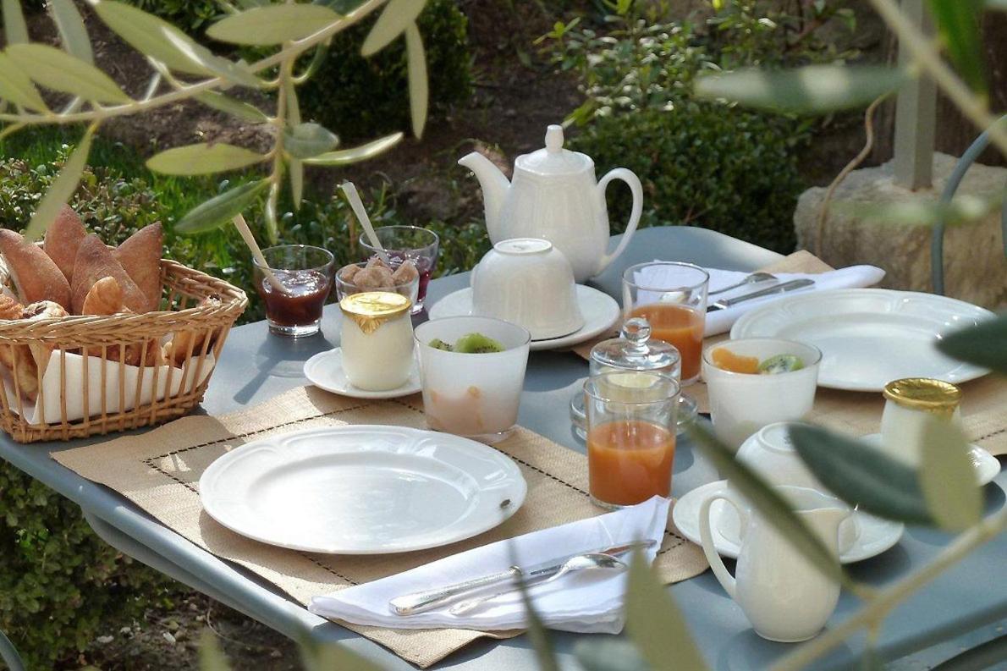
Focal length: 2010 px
Let me know the length of the white cloth napkin seen at [508, 612].
Answer:
Best guess, 0.24 metres.
What would the white serving plate seen at [362, 489] measure tip to tip?
Answer:
About 0.25 metres, I think.
Please tell me how long the silver knife seen at [494, 579] is.
Answer:
Probably 0.18 metres.
i need the depth for the silver knife seen at [494, 579]
Answer:
Maybe 1.38 metres.
What is the real-world size of the small white saucer seen at [730, 548] at its longest?
Answer:
It's about 0.16 metres long.
